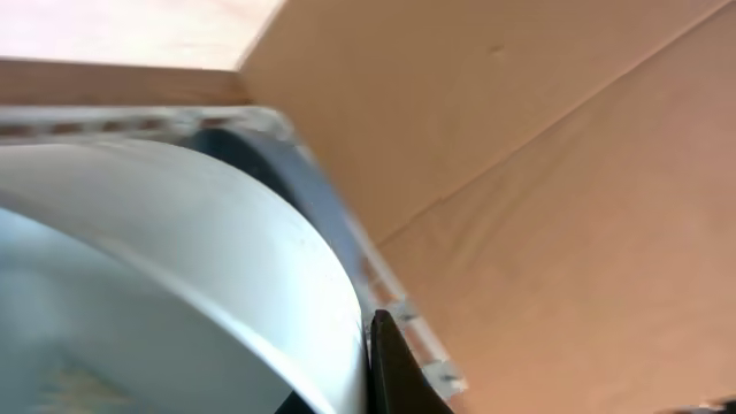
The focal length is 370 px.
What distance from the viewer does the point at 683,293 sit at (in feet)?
1.466

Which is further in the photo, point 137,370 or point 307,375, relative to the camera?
point 137,370

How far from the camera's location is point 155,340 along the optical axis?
11.8 centimetres

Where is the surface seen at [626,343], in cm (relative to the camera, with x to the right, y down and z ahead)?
(34.7, 18.3, 49.1)

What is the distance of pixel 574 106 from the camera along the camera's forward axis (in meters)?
0.450

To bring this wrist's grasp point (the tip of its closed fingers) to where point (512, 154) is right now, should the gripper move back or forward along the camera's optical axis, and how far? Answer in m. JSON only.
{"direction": "forward", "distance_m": 0.403}

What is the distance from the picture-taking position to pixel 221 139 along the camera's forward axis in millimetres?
453

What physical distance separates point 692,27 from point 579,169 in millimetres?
177

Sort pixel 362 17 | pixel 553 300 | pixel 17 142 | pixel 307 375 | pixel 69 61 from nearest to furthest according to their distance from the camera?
pixel 307 375 → pixel 17 142 → pixel 69 61 → pixel 553 300 → pixel 362 17

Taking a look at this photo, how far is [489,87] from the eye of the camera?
0.490 meters

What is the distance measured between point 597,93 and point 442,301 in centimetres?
36.3

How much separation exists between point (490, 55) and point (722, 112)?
25.1cm

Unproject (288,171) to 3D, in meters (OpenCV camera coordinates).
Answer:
(-0.101, -0.044, 0.496)

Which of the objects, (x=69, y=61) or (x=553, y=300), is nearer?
(x=69, y=61)

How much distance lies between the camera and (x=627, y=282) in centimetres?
47.2

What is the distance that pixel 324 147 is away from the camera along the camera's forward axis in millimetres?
639

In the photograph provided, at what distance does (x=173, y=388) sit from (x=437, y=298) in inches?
20.70

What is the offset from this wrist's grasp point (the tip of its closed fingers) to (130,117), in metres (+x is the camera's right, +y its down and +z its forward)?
(-0.233, -0.122, 0.275)

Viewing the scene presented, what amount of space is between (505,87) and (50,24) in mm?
524

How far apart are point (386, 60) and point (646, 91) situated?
326 mm

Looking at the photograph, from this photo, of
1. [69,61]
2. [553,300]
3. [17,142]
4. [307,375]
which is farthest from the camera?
[553,300]

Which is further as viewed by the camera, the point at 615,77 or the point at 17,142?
the point at 615,77

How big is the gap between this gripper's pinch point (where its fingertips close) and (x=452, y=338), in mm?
566

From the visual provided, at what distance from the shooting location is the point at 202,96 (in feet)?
1.974

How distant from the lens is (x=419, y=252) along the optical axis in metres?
0.600

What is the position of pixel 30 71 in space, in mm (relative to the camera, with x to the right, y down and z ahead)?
(-365, -146, 404)

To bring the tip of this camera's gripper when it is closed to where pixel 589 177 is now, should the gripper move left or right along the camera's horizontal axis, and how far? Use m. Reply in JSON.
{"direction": "right", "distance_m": 0.280}
